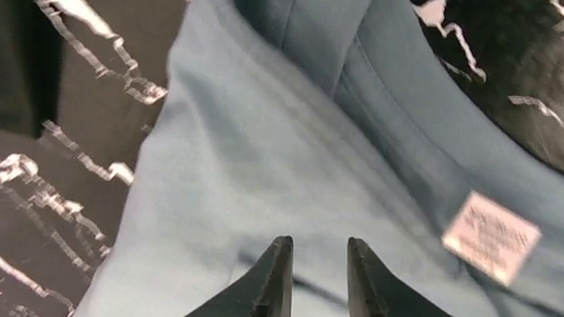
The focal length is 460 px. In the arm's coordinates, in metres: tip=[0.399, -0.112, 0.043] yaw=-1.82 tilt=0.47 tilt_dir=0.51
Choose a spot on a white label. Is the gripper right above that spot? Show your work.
White label: pixel (488, 235)
Spot straight below the gripper: (340, 208)
Offset right in the image ≈ 0.051 m
Offset up in the image ≈ 0.005 m, ignoring height (the point only appears below the landing spot because of the viewpoint)
Image right, in the arm's axes = (cos(yaw), sin(yaw)) = (cos(-1.82), sin(-1.82)) = (-0.247, -0.969)
Image up, in the arm's axes = (-sin(yaw), cos(yaw)) = (0.969, -0.247)
Move = offset right · image right + offset up · image up = 0.051 · (-0.247, -0.969) + 0.005 · (0.969, -0.247) = (-0.008, -0.051) m
New position = tip + move = (0.399, -0.112) + (-0.008, -0.051) = (0.391, -0.163) m
Length of the move = √((-0.008)² + (-0.051)²) = 0.052 m
Lined up (within 0.02 m)? 0.052 ≥ 0.02, so no
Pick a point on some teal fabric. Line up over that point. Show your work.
Teal fabric: pixel (315, 123)
Spot straight below the gripper: (340, 208)
Offset right in the image ≈ -0.008 m
Offset up in the image ≈ 0.033 m
Image right, in the arm's axes = (cos(yaw), sin(yaw)) = (cos(-1.82), sin(-1.82)) = (-0.247, -0.969)
Image up, in the arm's axes = (-sin(yaw), cos(yaw)) = (0.969, -0.247)
Move = offset right · image right + offset up · image up = -0.008 · (-0.247, -0.969) + 0.033 · (0.969, -0.247) = (0.034, 0.000) m
New position = tip + move = (0.399, -0.112) + (0.034, 0.000) = (0.433, -0.112) m
Length of the move = √(0.034² + 0.000²) = 0.034 m
Lined up before moving (within 0.02 m)? 0.034 ≥ 0.02, so no
